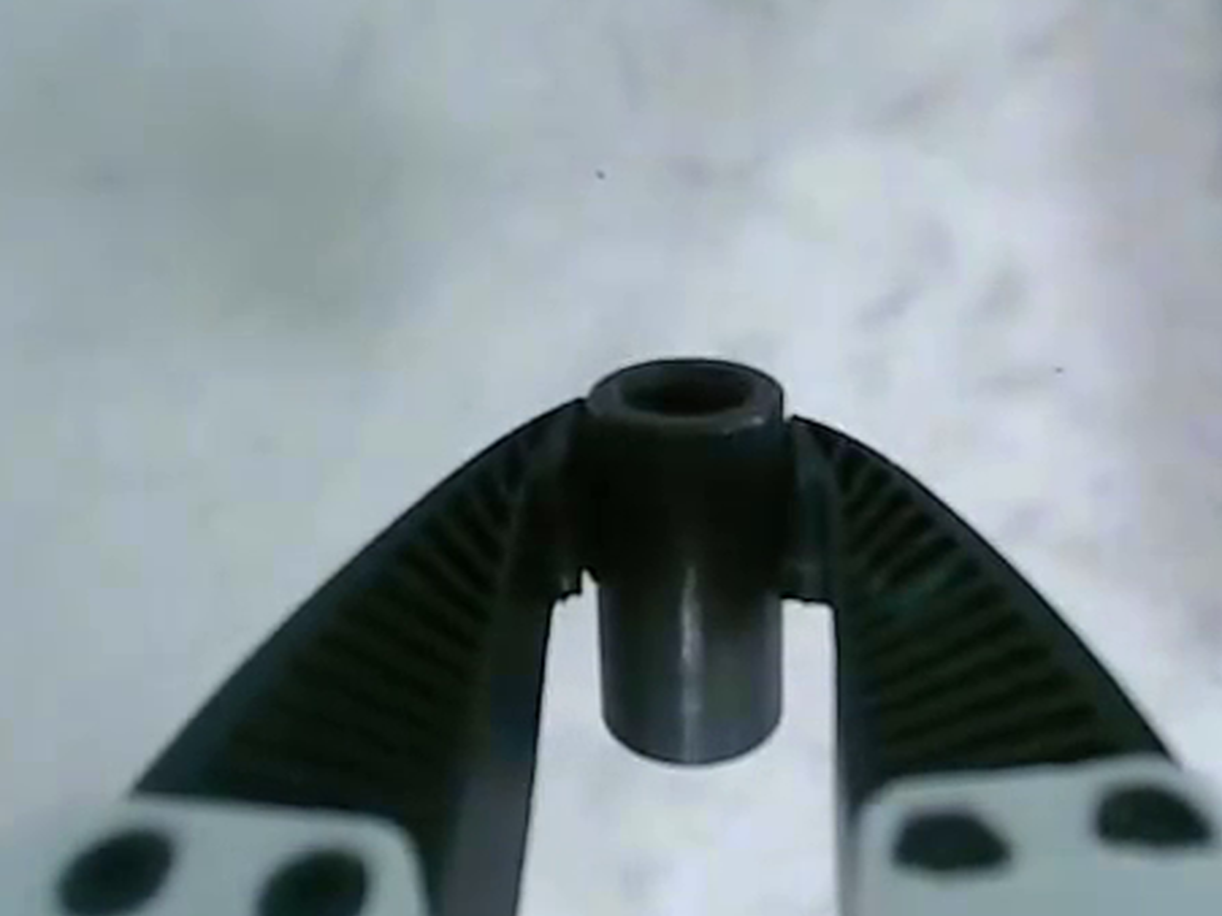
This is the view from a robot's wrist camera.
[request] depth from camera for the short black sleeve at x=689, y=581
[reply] The estimated depth of the short black sleeve at x=689, y=581 from the camera is 12.1 centimeters.
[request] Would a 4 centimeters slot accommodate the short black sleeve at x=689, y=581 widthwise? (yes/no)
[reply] Yes.
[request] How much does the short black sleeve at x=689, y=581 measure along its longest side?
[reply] The actual length of the short black sleeve at x=689, y=581 is close to 4.2 centimeters.
